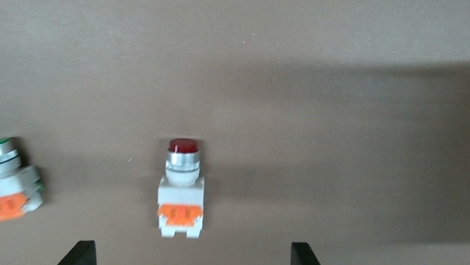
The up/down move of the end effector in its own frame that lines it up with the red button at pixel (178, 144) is 45 mm up.
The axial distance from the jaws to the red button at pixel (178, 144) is 108 mm.
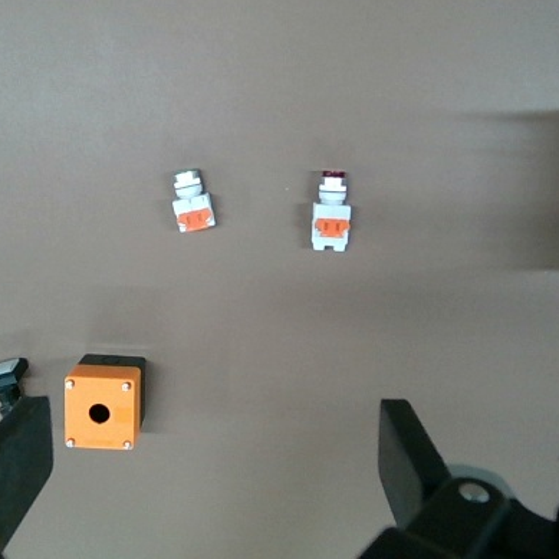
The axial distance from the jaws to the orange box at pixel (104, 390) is 392 mm.
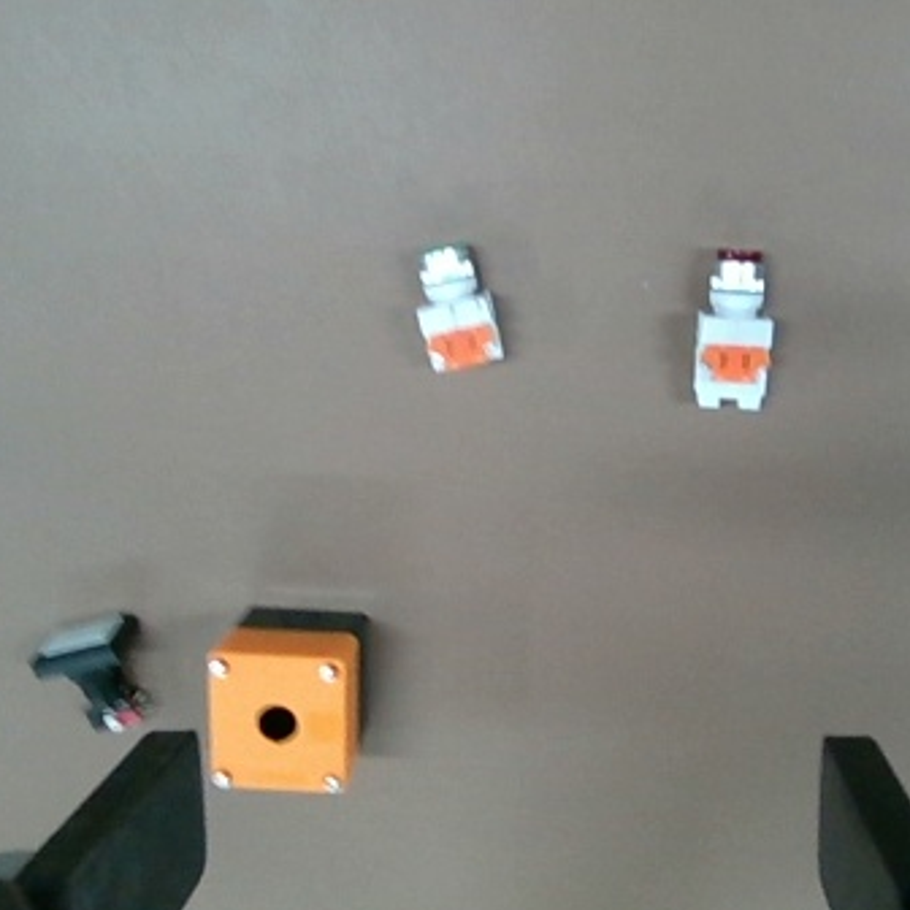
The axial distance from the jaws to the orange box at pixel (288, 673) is 375 mm.
